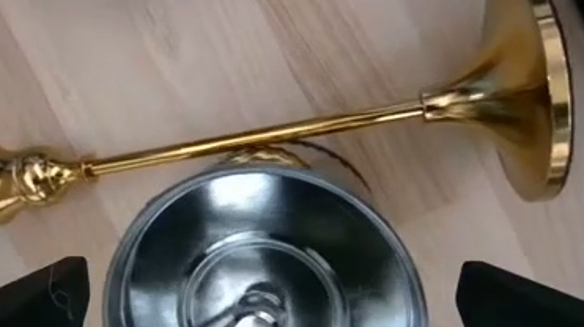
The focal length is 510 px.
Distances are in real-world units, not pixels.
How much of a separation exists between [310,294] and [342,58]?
107 millimetres

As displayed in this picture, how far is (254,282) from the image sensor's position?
0.395ft

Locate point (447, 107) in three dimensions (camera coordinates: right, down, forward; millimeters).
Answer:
(45, -16, 160)

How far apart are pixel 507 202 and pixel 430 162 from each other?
32mm

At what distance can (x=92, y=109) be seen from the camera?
204 millimetres

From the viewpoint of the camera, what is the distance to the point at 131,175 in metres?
0.206

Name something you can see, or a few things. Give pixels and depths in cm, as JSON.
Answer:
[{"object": "open silver tin", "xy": [257, 321], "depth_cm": 11.9}, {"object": "gold candle stick holder", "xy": [251, 140], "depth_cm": 19.7}]

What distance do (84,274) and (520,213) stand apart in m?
0.165

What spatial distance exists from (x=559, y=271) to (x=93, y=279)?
188mm

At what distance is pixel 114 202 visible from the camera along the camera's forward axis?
207 mm

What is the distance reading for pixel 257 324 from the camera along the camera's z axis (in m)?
0.119

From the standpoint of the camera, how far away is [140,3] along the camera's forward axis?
7.85 inches

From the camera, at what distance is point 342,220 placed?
0.390 ft

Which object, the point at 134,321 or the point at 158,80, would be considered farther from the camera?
the point at 158,80

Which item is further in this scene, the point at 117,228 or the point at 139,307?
the point at 117,228

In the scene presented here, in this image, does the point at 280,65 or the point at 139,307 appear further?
the point at 280,65

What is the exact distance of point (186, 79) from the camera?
0.662ft

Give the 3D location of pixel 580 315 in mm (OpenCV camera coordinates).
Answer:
(44, 24, 83)
